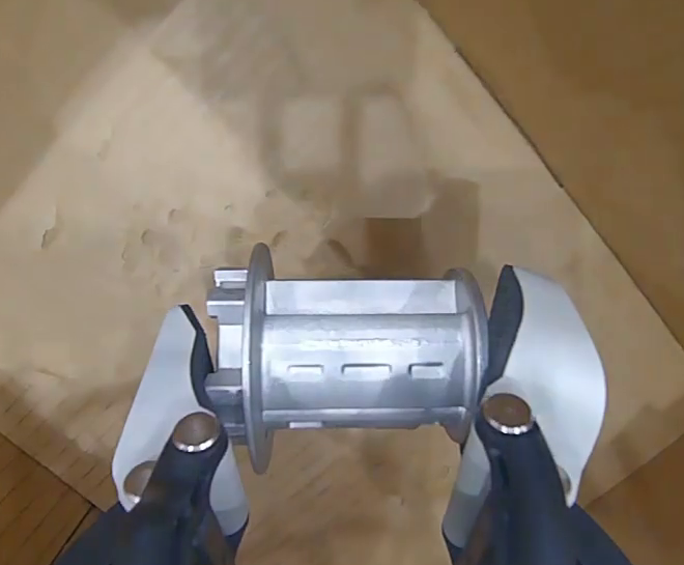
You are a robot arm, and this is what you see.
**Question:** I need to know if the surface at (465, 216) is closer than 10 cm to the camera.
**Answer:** No.

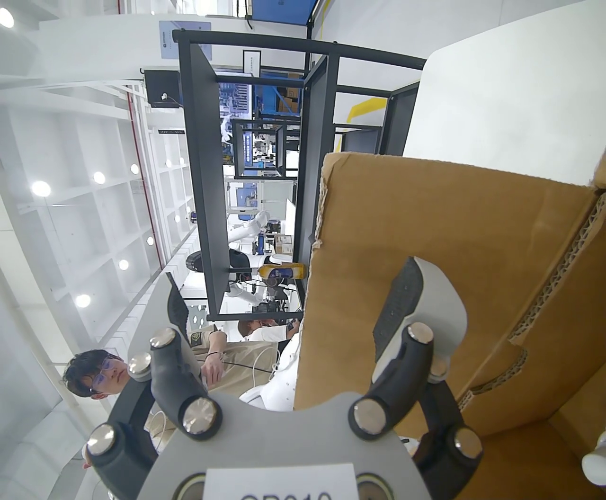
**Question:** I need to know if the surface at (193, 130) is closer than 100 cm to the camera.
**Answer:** Yes.

